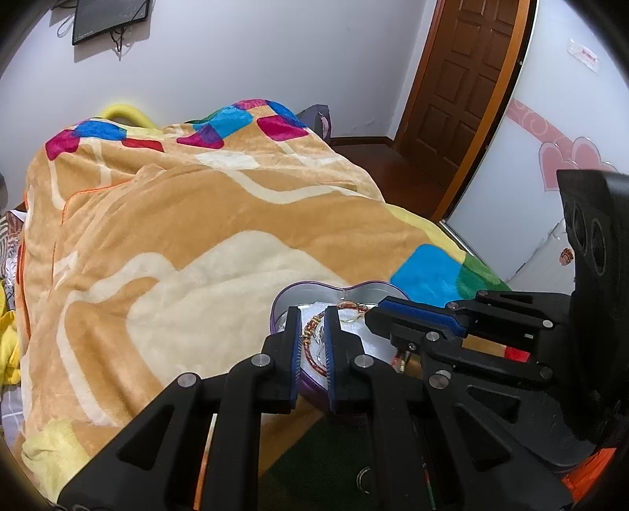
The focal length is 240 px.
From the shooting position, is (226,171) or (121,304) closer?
(121,304)

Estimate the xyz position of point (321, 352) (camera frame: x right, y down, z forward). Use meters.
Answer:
(0.004, 0.062, 0.142)

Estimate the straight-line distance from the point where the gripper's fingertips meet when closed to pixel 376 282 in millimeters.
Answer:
67

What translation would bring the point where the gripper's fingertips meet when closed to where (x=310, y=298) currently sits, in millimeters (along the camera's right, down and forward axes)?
(-3, -3, 39)

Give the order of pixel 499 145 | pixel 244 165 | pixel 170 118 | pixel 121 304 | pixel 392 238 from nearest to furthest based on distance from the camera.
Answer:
pixel 121 304
pixel 392 238
pixel 244 165
pixel 499 145
pixel 170 118

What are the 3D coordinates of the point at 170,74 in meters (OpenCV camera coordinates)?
(-0.715, -0.885, 0.784)

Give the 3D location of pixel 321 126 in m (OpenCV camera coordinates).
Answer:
(0.038, -0.728, 1.253)

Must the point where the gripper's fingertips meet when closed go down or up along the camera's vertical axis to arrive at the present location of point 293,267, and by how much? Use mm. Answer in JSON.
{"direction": "up", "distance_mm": 23}

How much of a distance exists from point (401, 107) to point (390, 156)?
1.568ft

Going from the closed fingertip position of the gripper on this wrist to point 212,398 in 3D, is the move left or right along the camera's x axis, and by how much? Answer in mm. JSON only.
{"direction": "left", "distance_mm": 33}

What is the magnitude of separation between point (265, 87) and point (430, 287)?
4.624 feet

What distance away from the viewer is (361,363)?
7.8cm

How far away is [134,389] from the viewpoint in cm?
11.4

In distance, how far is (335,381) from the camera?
74 mm

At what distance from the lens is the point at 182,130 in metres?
0.542

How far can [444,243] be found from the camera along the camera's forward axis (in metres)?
0.275

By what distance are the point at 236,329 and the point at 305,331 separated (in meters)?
0.055

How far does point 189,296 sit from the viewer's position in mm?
175

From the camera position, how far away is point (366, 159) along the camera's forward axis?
5.689 feet

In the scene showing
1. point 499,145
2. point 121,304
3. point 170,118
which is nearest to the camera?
point 121,304

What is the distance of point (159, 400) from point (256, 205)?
0.695ft

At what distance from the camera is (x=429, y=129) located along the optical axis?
5.204 feet

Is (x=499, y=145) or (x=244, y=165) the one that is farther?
(x=499, y=145)

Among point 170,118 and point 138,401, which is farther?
point 170,118

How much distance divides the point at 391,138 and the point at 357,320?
2207 mm

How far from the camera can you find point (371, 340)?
151 mm

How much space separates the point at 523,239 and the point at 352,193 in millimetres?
1002
